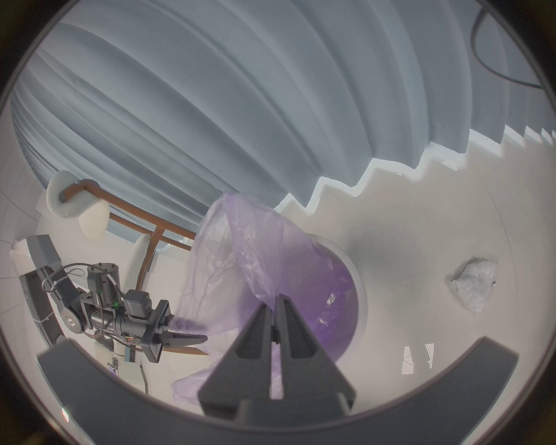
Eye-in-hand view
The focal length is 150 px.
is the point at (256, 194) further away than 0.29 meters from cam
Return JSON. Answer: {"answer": true}
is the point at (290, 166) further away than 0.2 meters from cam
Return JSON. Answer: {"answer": true}
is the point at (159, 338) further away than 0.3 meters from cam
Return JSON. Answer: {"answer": false}
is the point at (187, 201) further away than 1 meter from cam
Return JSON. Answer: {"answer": false}
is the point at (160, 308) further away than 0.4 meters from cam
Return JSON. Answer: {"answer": false}
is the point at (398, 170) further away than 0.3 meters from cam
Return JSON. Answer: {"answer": true}
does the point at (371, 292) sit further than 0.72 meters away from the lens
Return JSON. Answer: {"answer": false}
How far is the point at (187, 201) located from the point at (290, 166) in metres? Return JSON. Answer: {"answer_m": 0.582}
